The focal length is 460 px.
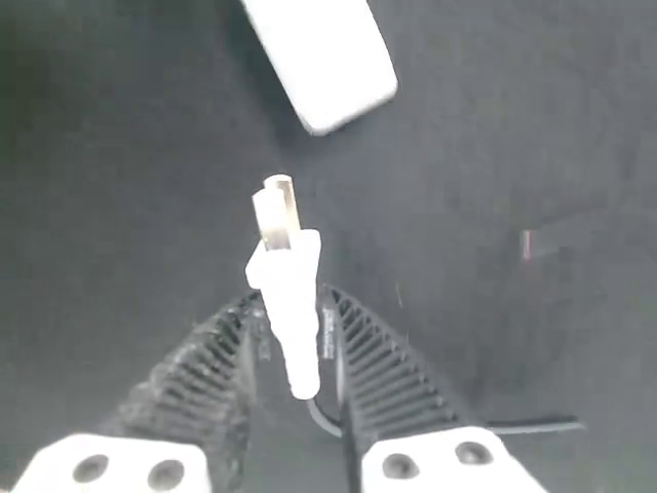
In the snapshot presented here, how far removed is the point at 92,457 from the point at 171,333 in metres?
0.089

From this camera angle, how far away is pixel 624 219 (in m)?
0.175

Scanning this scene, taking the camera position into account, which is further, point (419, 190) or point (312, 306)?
point (419, 190)

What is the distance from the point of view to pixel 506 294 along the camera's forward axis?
0.174m

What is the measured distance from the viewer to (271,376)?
167 millimetres

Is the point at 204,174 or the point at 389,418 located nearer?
the point at 389,418

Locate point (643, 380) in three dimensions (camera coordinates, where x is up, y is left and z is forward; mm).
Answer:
(-58, -131, 190)

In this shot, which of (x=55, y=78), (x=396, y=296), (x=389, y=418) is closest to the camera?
(x=389, y=418)

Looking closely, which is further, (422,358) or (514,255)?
(514,255)

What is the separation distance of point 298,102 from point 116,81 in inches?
2.21

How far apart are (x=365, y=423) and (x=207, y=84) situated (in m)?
0.112

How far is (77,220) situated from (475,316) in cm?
14.2

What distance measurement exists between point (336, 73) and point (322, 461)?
0.138 m

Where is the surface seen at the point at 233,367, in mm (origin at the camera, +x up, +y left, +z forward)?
(-26, 18, 96)

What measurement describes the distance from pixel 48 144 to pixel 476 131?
13.8 centimetres

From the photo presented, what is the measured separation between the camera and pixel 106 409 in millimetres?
162

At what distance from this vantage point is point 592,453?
19.3 centimetres

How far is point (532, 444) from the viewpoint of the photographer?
7.39 inches

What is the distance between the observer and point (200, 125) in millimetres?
148

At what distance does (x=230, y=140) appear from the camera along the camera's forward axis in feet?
0.494

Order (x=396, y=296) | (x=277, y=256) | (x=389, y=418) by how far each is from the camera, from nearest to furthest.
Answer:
(x=389, y=418), (x=277, y=256), (x=396, y=296)

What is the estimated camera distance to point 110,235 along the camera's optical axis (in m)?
0.151

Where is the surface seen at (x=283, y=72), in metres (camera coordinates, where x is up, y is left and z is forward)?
(0.049, 0.011, 0.136)
